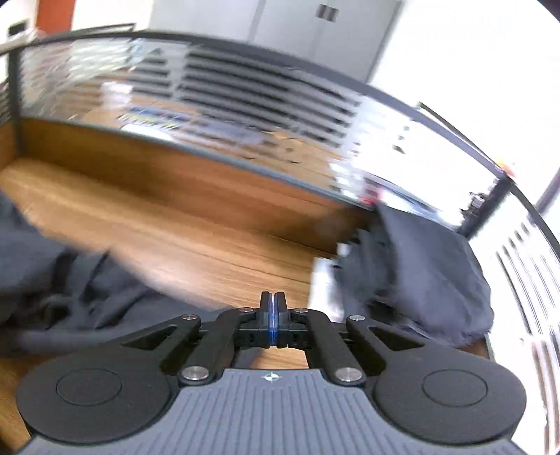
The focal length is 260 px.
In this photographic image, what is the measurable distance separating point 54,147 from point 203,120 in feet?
1.366

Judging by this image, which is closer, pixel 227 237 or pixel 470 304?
pixel 470 304

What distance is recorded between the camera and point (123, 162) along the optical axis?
1.537 ft

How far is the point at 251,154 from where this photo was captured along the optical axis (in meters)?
0.446

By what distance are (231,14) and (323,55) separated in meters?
0.807

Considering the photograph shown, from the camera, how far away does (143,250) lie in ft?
1.370

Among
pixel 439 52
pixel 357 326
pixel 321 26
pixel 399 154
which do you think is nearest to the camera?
pixel 357 326

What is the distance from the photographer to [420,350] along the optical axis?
61mm

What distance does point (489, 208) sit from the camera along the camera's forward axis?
1.326ft

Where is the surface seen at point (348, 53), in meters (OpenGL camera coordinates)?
(0.595, 1.401, -1.642)

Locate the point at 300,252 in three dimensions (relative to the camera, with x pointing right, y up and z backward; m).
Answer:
(0.056, -0.039, -0.521)

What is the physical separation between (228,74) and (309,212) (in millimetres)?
292

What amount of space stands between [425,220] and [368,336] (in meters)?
0.418

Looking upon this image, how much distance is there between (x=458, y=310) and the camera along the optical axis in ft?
0.965

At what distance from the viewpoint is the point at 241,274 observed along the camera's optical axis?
0.446 m

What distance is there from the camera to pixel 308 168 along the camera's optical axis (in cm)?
45.0

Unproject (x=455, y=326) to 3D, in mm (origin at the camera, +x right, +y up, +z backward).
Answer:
(267, -137, -297)

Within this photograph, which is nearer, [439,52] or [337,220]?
[337,220]

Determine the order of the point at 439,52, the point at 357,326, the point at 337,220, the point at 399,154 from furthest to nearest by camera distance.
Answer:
the point at 439,52
the point at 337,220
the point at 399,154
the point at 357,326

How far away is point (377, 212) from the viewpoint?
0.408m

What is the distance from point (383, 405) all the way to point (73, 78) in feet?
2.132

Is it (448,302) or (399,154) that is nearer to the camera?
(448,302)

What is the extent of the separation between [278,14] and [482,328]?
2179 mm
